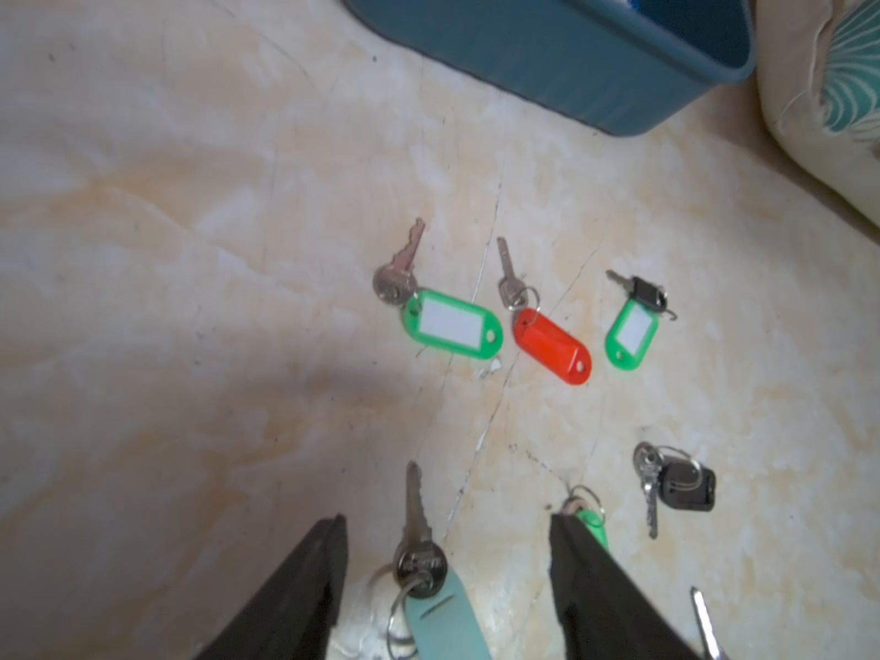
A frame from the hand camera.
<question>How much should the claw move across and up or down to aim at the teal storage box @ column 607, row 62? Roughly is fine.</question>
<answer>Slide 81 mm right and 114 mm up.</answer>
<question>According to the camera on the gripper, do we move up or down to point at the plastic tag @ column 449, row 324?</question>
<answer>Up, in the image.</answer>
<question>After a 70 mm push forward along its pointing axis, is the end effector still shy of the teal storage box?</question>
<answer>Yes.</answer>
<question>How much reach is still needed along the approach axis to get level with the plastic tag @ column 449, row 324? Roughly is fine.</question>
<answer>Close to 84 mm.</answer>
